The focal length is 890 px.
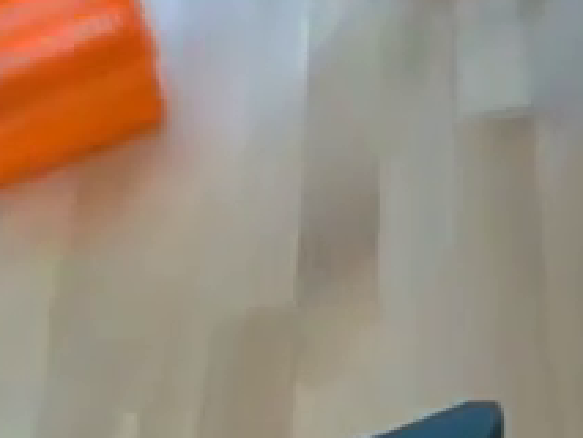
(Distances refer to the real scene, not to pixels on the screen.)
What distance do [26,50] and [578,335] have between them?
1.387ft

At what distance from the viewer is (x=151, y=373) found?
51.5 cm

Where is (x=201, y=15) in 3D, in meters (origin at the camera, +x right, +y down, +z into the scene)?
(-0.060, -0.145, 0.674)

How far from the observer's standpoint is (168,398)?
1.653 feet

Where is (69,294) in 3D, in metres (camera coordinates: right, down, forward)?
(-0.128, 0.046, 0.561)

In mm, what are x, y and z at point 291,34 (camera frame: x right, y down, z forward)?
(3, -128, 643)

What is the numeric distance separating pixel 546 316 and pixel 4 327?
0.317 m

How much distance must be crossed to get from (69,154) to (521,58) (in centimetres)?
30.1

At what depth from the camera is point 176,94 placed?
2.083ft

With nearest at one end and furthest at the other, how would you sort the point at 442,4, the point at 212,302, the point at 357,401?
the point at 357,401
the point at 212,302
the point at 442,4

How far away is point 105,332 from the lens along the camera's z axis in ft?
1.767

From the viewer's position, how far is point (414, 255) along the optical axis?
51.5cm

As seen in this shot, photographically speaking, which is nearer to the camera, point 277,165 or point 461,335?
point 461,335

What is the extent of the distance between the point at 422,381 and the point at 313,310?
7.9cm

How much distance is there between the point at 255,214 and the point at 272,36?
5.92 inches

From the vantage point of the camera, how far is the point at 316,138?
0.584 metres

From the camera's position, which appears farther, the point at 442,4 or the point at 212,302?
the point at 442,4

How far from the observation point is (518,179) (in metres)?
0.527

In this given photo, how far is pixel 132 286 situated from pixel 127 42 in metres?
0.184

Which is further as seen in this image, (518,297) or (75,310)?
(75,310)

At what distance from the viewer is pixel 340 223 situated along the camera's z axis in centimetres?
54.2

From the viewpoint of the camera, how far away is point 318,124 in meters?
0.590

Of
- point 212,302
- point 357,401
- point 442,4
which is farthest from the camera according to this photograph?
point 442,4
